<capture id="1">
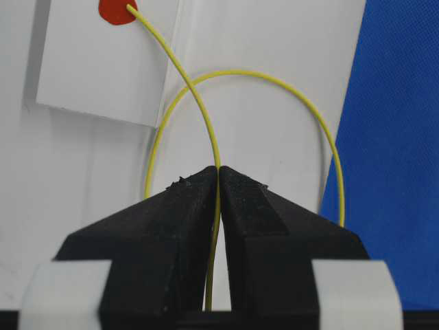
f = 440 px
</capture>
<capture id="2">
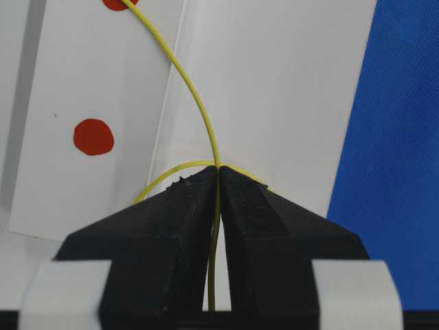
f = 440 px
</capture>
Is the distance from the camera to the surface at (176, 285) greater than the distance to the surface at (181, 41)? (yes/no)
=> no
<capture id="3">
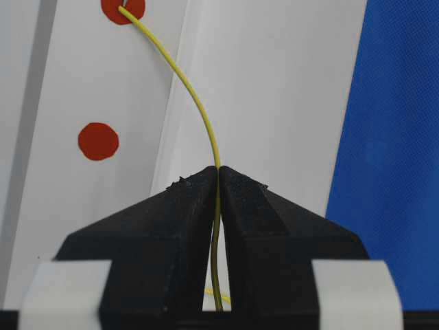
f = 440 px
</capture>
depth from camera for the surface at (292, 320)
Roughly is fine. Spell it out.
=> six centimetres
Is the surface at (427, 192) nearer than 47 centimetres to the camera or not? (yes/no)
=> yes
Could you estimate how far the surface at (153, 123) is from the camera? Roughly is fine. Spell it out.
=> eighteen centimetres
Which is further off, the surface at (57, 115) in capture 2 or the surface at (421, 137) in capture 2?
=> the surface at (421, 137) in capture 2
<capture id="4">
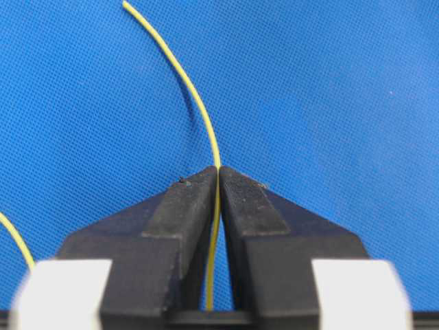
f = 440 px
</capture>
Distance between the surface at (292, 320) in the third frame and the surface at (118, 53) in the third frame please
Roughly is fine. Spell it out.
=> fifteen centimetres
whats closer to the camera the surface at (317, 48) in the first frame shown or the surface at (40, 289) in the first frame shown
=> the surface at (40, 289) in the first frame shown
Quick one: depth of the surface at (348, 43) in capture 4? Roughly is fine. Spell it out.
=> nineteen centimetres
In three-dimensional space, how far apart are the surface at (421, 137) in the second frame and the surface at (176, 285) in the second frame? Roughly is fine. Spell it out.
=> eighteen centimetres
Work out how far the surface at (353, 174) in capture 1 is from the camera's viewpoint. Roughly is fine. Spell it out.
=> twenty-three centimetres
